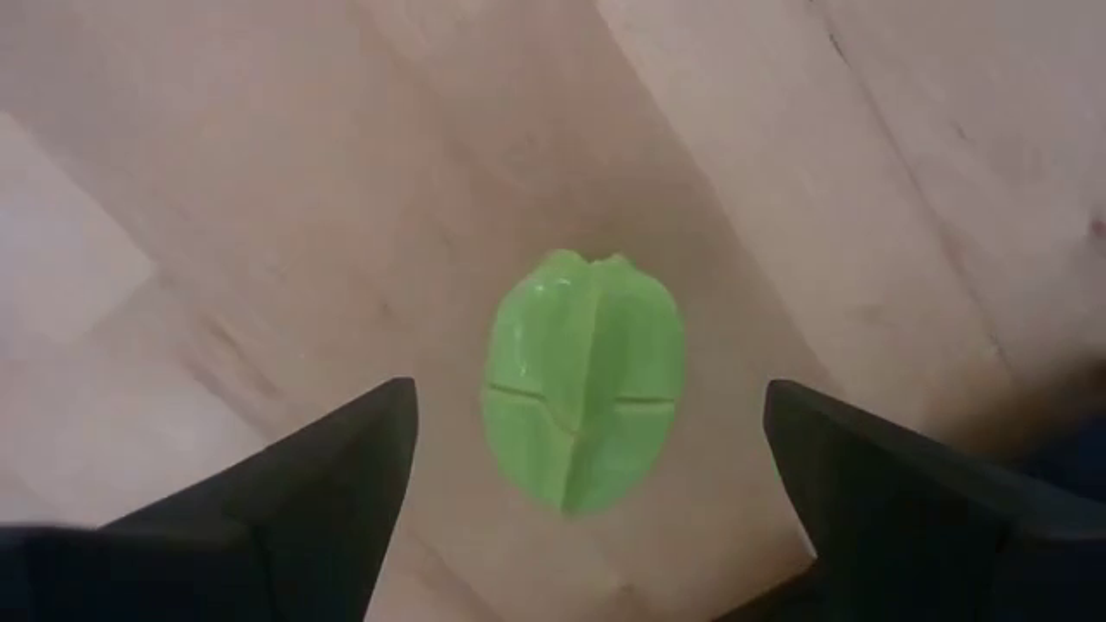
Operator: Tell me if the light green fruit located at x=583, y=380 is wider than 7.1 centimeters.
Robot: no
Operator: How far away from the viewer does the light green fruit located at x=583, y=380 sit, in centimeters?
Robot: Approximately 13.0 centimeters.
